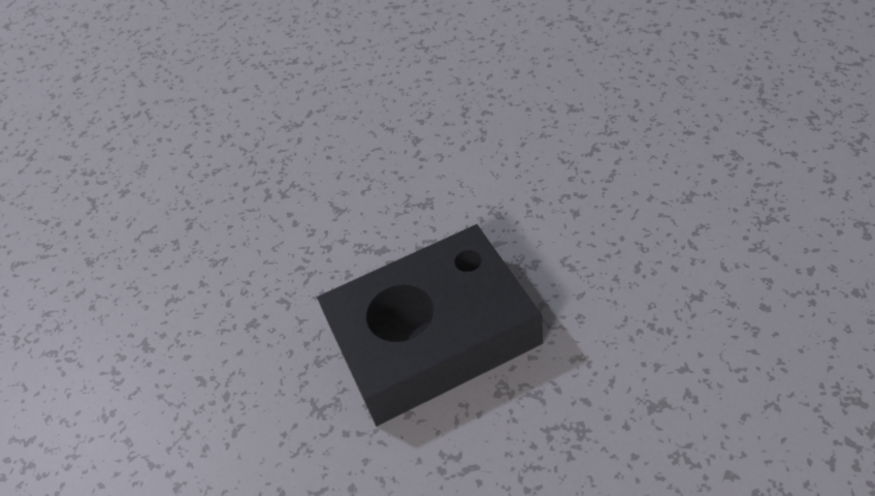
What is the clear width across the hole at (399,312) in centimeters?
Approximately 2.3 cm.

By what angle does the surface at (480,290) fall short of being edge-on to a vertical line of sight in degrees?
Approximately 90°.

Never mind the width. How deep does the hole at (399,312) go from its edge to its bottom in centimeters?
Approximately 1.4 cm.

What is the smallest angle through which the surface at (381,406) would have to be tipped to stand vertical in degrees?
Approximately 0°.

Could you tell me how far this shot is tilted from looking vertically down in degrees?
Approximately 40°.

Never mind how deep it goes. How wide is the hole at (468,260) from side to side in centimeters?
Approximately 0.9 cm.

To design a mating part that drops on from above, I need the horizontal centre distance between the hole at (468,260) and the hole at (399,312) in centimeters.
Approximately 3.0 cm.

